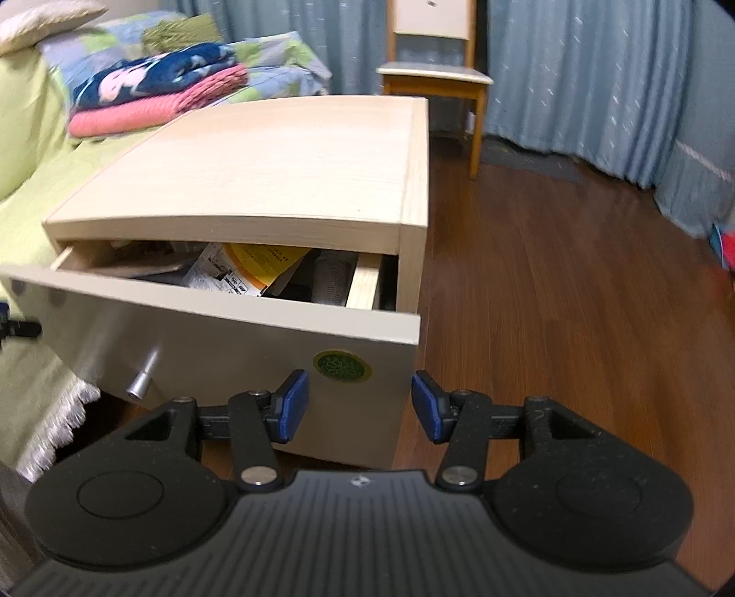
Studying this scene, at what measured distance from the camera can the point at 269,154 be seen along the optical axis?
276 millimetres

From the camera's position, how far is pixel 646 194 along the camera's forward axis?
1233 mm

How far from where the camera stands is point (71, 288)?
0.453 feet

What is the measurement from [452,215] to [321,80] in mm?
811

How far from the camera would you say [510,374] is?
0.638 metres

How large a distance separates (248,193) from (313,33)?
1448 millimetres

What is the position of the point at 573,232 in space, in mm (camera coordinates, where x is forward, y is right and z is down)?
(986, 703, -183)

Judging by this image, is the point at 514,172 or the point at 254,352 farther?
the point at 514,172

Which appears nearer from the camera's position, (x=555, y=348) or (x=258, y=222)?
(x=258, y=222)

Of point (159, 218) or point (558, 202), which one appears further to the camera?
point (558, 202)

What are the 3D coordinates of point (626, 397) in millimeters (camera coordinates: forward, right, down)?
(558, 576, 244)

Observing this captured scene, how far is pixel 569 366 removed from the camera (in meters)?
0.635

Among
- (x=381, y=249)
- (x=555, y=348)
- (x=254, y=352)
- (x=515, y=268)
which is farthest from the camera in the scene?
(x=515, y=268)

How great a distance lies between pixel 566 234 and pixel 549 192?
0.298 m

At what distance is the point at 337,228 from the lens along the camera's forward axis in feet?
0.649

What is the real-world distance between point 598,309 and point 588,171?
1.015 metres

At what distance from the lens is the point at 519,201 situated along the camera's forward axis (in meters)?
1.118

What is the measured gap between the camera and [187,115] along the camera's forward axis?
0.444m

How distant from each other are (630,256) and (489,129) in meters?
0.862

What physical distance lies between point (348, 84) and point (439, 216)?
0.792 metres

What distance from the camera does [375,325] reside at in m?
0.120

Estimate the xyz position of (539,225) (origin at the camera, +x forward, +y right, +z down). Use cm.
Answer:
(101.5, 57.8, -20.4)

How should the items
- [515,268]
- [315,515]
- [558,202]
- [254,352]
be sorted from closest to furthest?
[315,515] < [254,352] < [515,268] < [558,202]
